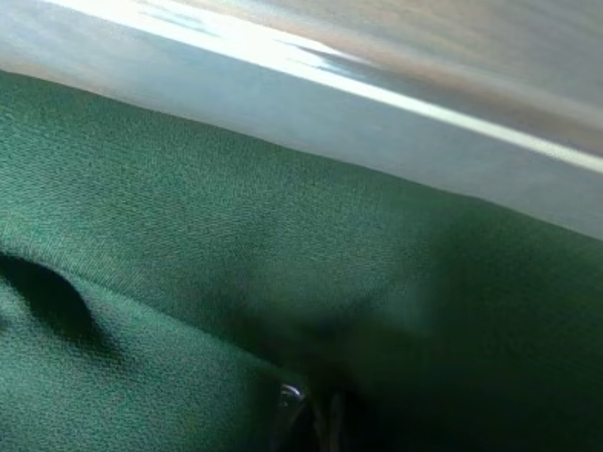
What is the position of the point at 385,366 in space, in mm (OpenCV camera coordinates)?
(20, 33, 116)

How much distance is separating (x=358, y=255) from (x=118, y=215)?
5.3cm

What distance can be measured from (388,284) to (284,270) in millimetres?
24

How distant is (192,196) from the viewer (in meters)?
0.112

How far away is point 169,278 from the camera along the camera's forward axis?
112mm

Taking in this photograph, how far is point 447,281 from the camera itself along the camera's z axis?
0.115 metres

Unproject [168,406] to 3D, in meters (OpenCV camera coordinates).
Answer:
(-0.030, 0.041, 0.113)

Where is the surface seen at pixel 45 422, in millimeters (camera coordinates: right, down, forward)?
(-56, 43, 111)

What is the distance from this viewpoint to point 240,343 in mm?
117

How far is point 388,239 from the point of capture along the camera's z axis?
0.114 metres

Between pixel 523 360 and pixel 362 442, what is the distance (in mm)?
64

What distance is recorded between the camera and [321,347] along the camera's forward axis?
116mm

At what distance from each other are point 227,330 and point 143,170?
41mm

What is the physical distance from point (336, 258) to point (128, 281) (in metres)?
0.046

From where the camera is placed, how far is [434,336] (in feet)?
0.377

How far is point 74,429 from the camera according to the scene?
11.1 centimetres

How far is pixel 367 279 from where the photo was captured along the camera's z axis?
0.113 meters

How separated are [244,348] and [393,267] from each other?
0.131 ft
